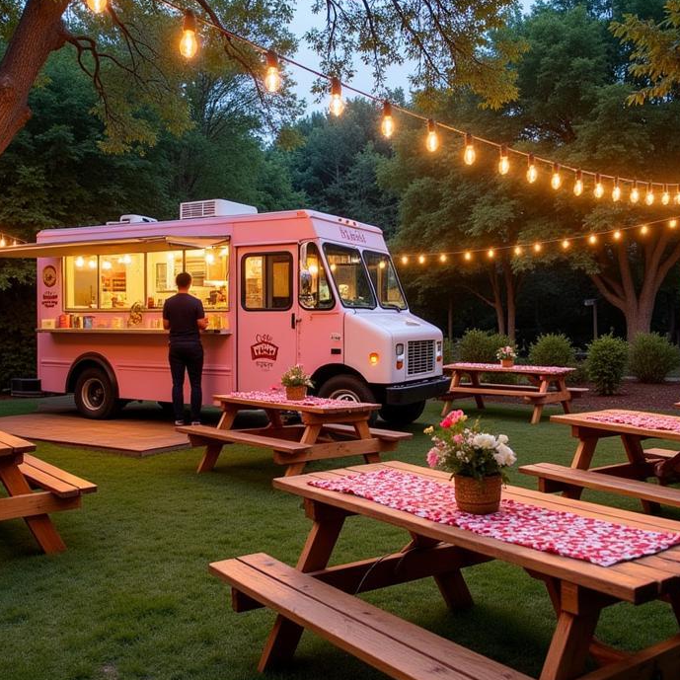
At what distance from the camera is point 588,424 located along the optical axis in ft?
18.4

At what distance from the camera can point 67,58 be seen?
1811cm

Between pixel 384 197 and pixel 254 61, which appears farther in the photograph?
pixel 384 197

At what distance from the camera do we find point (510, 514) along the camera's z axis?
2.92 meters

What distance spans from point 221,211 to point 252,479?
185 inches

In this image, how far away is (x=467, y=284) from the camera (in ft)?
103

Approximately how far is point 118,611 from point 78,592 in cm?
43

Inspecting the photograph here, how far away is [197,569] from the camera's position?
4.10 meters

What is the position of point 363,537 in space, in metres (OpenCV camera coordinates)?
(0.16, 1.39, 4.76)

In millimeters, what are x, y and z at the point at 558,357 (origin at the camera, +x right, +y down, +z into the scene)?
(4540, 382, 14402)

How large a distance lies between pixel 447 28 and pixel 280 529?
886 centimetres

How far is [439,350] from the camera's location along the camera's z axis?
955 centimetres

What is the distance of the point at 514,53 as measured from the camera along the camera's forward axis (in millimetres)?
10897

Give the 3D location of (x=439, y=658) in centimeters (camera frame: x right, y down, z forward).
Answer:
(33, 105, 223)

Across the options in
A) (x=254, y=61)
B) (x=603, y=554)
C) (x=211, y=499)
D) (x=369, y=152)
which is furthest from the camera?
(x=369, y=152)

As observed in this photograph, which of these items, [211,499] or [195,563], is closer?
[195,563]

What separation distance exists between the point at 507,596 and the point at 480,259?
22.4m

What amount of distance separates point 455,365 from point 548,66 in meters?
13.5

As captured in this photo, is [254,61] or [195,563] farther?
[254,61]

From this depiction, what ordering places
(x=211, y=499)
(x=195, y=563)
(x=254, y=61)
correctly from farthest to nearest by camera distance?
(x=254, y=61) → (x=211, y=499) → (x=195, y=563)

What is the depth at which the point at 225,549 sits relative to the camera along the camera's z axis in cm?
447

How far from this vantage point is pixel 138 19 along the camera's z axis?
12.4 metres

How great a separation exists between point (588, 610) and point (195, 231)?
322 inches
